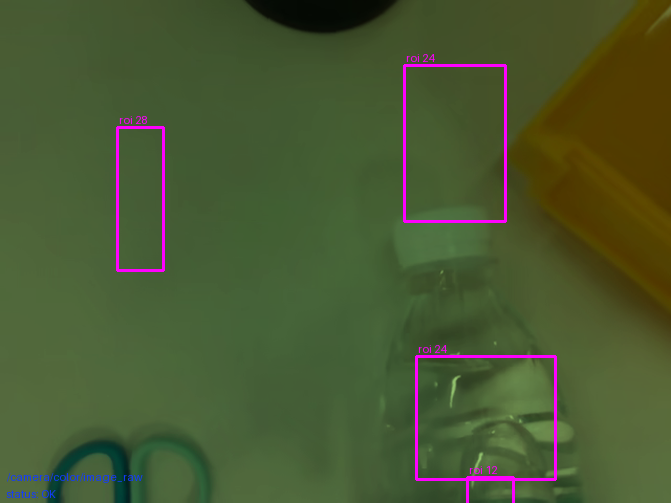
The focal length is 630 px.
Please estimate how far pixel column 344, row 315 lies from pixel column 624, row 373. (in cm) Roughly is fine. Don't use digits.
Eleven centimetres.

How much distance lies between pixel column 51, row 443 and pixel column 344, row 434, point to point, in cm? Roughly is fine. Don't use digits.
Ten centimetres.

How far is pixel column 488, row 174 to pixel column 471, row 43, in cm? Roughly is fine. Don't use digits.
Five centimetres.

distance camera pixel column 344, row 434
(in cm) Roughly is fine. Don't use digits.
Twenty-three centimetres.

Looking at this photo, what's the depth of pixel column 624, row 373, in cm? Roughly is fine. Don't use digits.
Twenty-four centimetres.

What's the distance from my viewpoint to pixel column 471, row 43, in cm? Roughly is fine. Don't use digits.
Twenty-six centimetres.

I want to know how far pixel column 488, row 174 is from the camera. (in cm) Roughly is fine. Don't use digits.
Twenty-five centimetres.

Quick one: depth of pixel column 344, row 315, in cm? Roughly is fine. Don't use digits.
Twenty-four centimetres.

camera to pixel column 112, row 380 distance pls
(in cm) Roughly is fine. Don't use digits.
Twenty-three centimetres.

